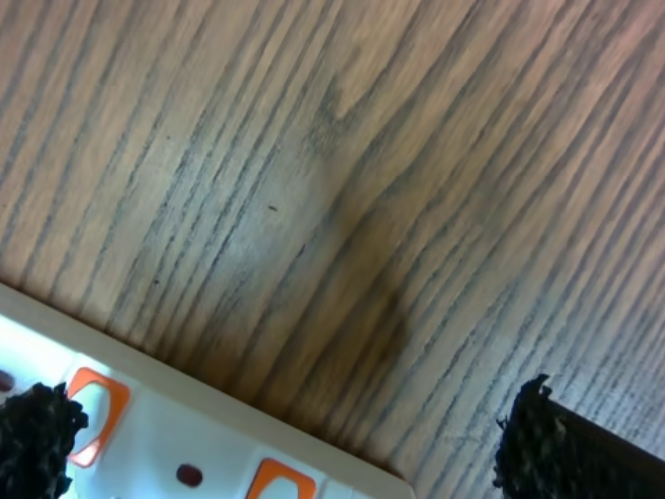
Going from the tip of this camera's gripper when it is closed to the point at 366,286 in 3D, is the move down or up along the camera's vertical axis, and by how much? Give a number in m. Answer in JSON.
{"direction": "up", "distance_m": 0.024}

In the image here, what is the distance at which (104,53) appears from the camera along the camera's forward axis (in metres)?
0.13

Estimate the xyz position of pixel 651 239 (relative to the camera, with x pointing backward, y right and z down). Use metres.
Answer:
(-0.133, 0.089, -0.003)

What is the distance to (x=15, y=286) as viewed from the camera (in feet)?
0.43

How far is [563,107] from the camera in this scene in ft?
0.43

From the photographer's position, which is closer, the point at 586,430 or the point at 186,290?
the point at 586,430

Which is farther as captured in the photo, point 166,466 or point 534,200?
point 534,200

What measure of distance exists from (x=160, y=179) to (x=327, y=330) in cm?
6.7

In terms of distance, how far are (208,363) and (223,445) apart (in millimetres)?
27

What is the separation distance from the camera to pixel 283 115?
129mm

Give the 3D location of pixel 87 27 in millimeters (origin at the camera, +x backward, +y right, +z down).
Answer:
(-126, -72, -66)

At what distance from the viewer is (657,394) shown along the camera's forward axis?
0.446ft

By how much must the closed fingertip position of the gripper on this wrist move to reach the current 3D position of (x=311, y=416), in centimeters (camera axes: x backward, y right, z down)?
(-4.1, 0.2, 1.6)

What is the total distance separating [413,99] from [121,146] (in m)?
0.09

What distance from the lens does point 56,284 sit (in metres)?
0.13

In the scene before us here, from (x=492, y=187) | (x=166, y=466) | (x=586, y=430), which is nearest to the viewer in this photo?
(x=586, y=430)

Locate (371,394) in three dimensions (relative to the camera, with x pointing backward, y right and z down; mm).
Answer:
(-135, 11, 43)

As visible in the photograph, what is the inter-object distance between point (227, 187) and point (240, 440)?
70 mm

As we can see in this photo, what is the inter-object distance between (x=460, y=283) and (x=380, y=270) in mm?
23

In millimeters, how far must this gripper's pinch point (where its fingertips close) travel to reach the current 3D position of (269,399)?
43

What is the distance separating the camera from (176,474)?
0.11 m

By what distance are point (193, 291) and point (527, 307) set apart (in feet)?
0.32

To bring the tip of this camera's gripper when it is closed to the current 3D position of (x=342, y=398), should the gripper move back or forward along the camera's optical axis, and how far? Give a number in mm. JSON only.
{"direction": "forward", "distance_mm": 40}

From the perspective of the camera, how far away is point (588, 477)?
0.245 feet

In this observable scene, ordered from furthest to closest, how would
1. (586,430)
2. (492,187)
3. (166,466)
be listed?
(492,187) → (166,466) → (586,430)

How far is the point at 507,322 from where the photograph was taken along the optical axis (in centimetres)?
13.4

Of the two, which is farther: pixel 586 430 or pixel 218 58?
pixel 218 58
